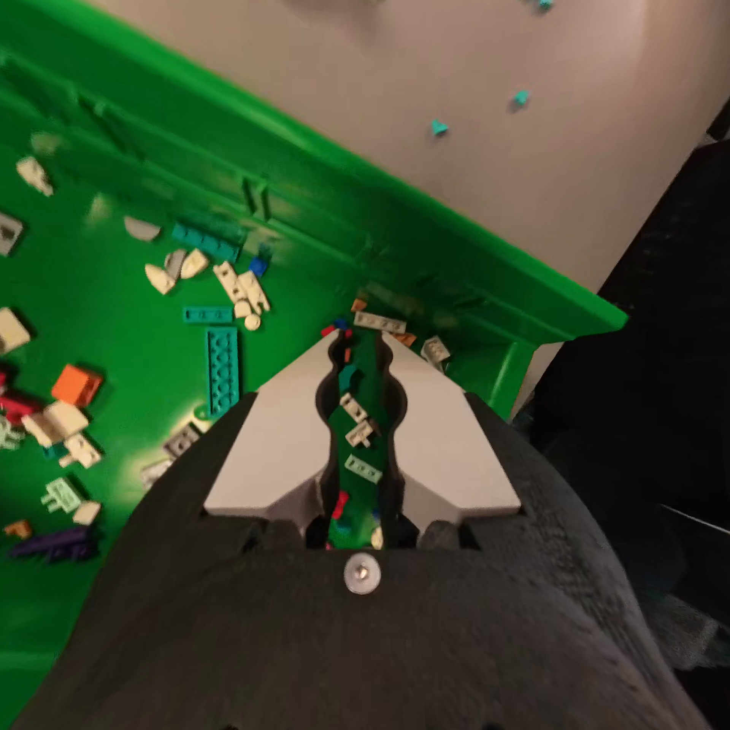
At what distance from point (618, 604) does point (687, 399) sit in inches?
9.82

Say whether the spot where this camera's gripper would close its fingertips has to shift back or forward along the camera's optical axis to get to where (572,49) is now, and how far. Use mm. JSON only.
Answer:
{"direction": "forward", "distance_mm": 54}

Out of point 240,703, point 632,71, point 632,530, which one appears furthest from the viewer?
point 632,530

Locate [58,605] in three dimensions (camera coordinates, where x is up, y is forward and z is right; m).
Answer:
(-0.108, 0.137, -0.137)

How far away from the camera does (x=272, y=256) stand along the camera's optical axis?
0.523 ft

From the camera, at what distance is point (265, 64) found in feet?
0.538

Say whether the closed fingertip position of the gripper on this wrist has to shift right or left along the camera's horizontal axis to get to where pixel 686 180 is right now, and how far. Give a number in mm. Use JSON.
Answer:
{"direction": "right", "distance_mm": 268}

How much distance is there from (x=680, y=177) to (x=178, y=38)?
37.8 cm

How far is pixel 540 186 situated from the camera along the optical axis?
8.30 inches

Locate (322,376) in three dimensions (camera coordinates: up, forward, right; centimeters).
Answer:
(-0.4, 10.2, -1.4)

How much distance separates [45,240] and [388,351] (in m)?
0.172

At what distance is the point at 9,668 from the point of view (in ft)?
0.374

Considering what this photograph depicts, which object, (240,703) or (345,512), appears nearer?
(240,703)

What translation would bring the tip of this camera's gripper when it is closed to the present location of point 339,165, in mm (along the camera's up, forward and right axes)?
(37, -72, -7)

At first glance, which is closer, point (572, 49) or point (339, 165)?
point (339, 165)

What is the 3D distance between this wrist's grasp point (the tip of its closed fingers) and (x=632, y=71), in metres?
0.281

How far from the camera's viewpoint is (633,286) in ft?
0.827

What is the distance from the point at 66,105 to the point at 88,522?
6.99 inches

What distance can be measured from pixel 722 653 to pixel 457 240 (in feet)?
7.274

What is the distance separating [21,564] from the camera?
0.147m

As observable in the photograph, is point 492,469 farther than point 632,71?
No

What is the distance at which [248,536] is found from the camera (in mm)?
59

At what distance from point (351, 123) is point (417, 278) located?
11.9 centimetres

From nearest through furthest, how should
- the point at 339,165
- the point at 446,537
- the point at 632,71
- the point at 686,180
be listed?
the point at 446,537 < the point at 339,165 < the point at 632,71 < the point at 686,180

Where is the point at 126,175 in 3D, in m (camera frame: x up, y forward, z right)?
(0.078, 0.125, -0.098)

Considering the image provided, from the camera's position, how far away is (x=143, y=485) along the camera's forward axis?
0.163 meters

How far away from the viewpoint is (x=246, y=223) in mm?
131
